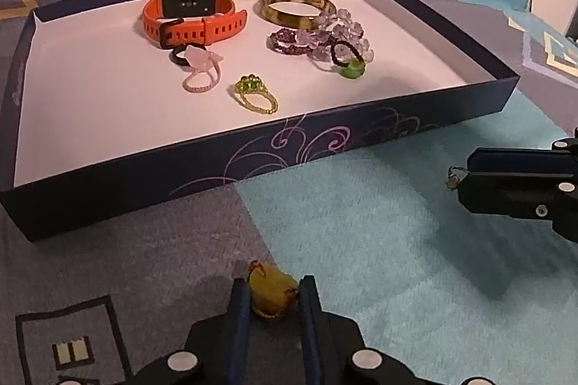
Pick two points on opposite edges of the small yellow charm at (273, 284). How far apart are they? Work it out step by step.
Actual span ≈ 1.9 cm
Endpoints: (273, 265), (273, 320)
Span in pixels = 320 - 265 = 55 px
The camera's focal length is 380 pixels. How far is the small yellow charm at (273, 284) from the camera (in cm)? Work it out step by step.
Depth = focal length * actual span / span in pixels = 380 * 1.9 / 55 = 13.1 cm
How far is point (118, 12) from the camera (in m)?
0.238
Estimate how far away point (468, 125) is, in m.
0.210
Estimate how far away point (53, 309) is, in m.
0.115
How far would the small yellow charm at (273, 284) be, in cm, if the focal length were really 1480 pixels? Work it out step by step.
Depth = focal length * actual span / span in pixels = 1480 * 1.9 / 55 = 51.1 cm
